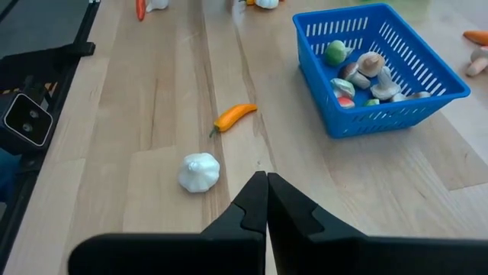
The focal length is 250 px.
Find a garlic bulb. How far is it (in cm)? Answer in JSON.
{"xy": [200, 166], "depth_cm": 20.9}
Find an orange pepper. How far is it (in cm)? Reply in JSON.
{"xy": [229, 118], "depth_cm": 25.7}
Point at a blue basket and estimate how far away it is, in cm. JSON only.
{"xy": [368, 26], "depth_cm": 29.7}
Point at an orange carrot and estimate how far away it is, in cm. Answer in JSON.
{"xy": [471, 35], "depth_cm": 32.6}
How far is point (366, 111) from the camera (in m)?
0.199
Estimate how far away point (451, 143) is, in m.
0.239
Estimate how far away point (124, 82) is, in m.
0.316
